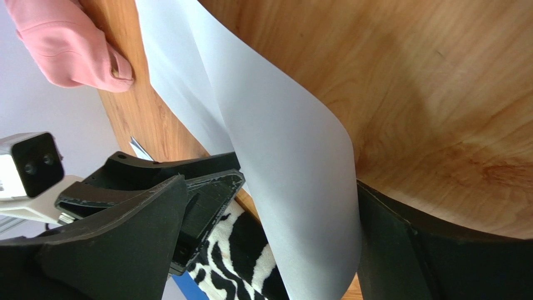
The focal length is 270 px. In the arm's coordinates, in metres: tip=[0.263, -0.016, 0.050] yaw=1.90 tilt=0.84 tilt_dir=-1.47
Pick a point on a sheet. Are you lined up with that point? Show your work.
Sheet: at (282, 129)
Where the gripper would land, going straight down: (307, 148)
Offset right in the picture ≈ 0.017 m, ignoring height (the point only appears left of the landing spot because of the viewpoint)
Offset up in the picture ≈ 0.046 m
Picture right, in the arm's axes = (cos(yaw), sin(yaw)) = (cos(1.90), sin(1.90)) = (-0.323, 0.946)
Picture up, in the arm's axes = (-sin(yaw), cos(yaw)) = (-0.946, -0.323)
Move = offset right × picture right + offset up × picture up = 0.017 × (-0.323, 0.946) + 0.046 × (-0.946, -0.323) = (-0.049, 0.001) m
Target = tip + move = (0.263, -0.016) + (-0.049, 0.001) = (0.214, -0.015) m
Length of the move = √((-0.049)² + 0.001²) = 0.049 m
Lined up (within 0.02 m)? 0.049 ≥ 0.02, so no
